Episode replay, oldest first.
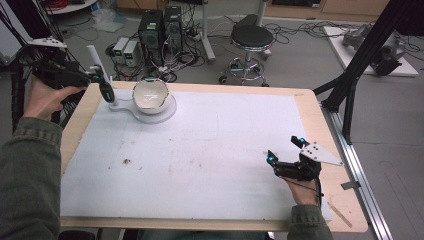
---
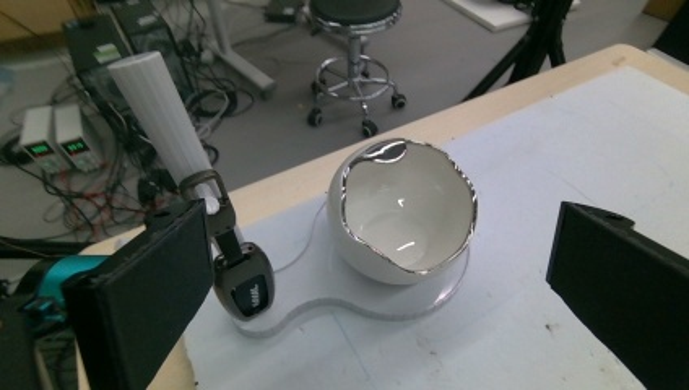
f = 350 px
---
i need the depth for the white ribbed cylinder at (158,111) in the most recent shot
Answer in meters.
0.156 meters
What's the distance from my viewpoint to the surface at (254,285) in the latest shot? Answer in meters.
0.254 meters
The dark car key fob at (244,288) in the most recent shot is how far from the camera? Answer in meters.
0.249 meters
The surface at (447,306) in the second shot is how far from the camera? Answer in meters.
0.341 meters
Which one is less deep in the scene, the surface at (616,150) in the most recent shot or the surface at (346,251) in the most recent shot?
the surface at (346,251) in the most recent shot
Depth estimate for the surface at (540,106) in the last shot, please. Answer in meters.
0.537 meters
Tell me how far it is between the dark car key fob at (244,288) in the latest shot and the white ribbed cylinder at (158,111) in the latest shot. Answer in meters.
0.140 meters
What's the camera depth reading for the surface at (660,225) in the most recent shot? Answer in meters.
0.402 meters
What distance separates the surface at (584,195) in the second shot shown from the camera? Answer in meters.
0.428 meters
